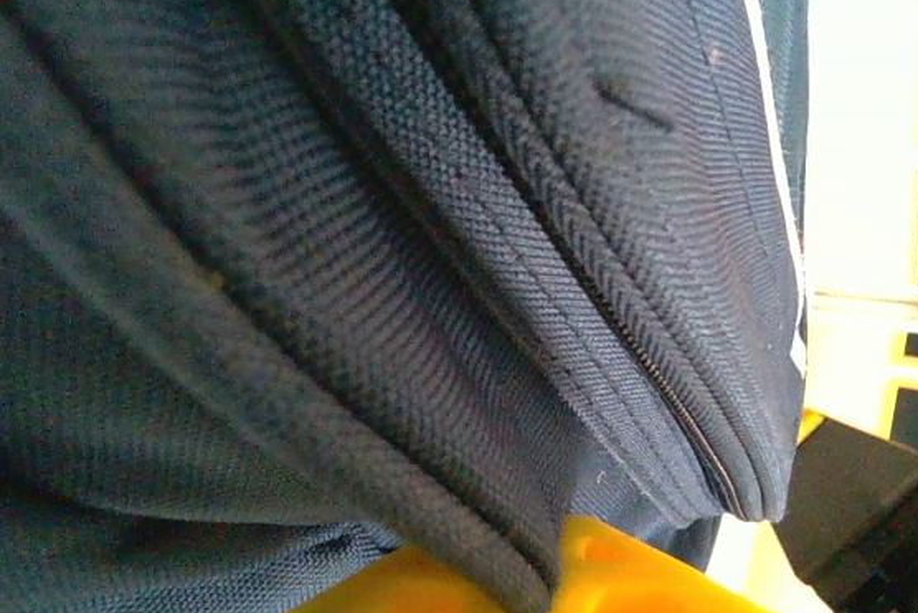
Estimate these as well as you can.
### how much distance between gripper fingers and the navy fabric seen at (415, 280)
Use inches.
1.9 inches from the fingertips.

